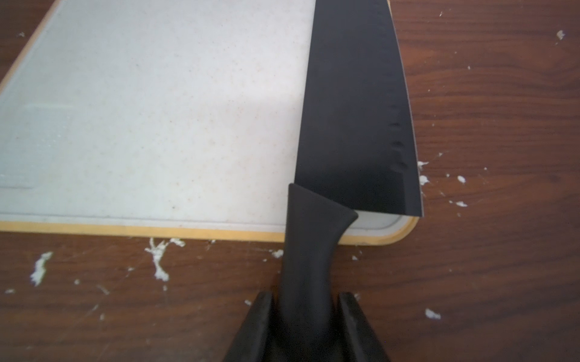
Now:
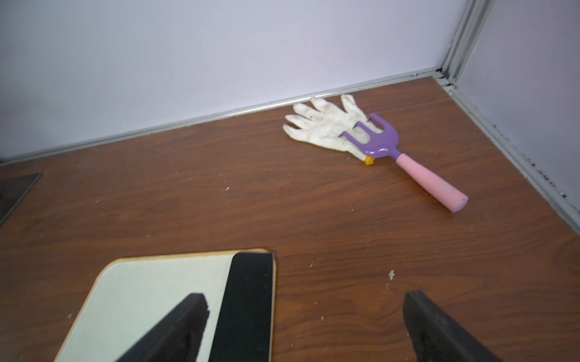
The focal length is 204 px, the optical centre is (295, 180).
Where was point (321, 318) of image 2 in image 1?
[467, 67]
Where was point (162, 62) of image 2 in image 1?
out of view
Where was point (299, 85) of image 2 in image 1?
out of view
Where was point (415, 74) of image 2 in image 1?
out of view
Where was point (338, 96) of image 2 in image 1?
out of view
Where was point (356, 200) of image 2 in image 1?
out of view
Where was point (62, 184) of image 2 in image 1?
out of view
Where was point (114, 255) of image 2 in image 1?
out of view
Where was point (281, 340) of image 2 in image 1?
[410, 85]
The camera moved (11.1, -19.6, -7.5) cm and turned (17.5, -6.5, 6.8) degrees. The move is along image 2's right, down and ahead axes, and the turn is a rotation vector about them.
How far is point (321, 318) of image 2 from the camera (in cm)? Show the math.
Same point in image 1: (467, 67)
Lens distortion: small, but non-square pixels can throw off triangulation
Depth ≈ 23.3 cm
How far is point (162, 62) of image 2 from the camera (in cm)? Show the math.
Same point in image 1: out of view, so can't triangulate
Depth ≈ 41.4 cm
